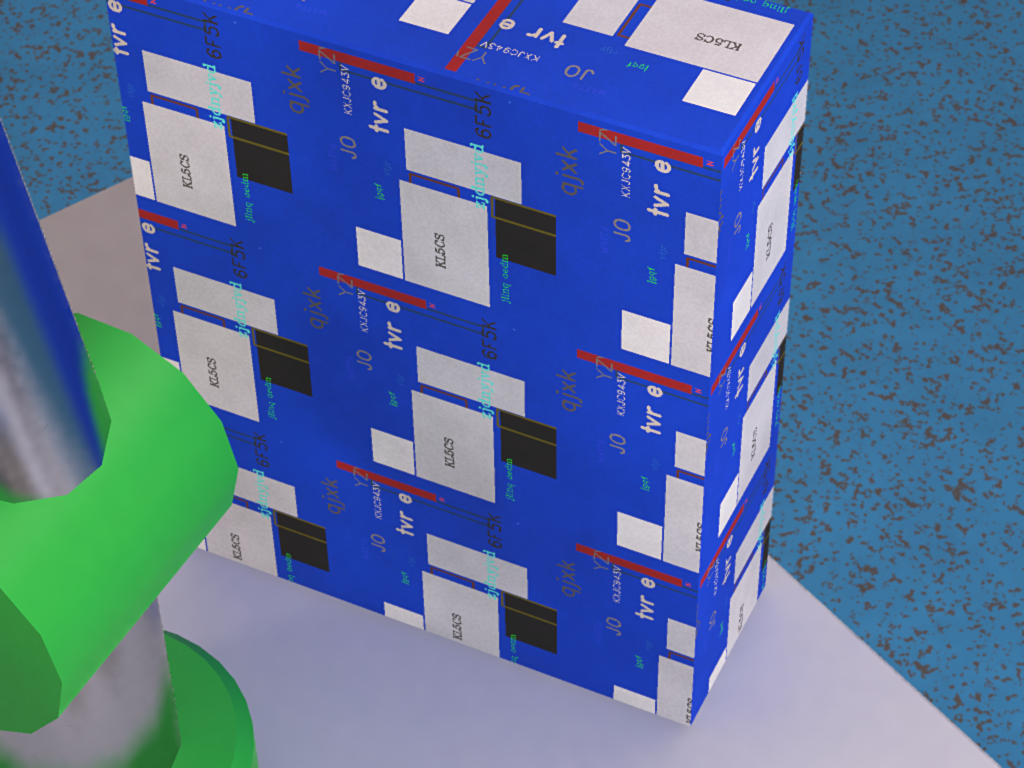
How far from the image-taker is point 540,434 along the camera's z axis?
2.153ft

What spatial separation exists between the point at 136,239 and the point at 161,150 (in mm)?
209

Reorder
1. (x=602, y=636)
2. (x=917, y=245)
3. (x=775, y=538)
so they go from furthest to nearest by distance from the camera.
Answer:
1. (x=917, y=245)
2. (x=775, y=538)
3. (x=602, y=636)

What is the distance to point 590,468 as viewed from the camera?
656mm

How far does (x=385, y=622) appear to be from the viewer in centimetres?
73.9

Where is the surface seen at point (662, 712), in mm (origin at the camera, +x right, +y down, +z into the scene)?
(41, 89, 711)

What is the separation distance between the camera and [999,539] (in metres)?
1.606

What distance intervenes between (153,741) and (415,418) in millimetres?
106

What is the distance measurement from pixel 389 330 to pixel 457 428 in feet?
0.108

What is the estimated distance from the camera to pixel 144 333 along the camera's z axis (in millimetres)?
823

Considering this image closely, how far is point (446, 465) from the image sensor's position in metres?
0.681

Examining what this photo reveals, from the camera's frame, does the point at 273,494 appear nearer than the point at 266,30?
No

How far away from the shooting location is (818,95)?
1.912 meters

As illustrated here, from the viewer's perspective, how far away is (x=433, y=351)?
0.653 meters

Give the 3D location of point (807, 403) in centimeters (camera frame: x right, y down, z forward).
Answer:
(19.1, 1.3, 169.1)

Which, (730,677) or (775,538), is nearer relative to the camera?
(730,677)

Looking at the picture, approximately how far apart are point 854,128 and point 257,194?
4.223ft
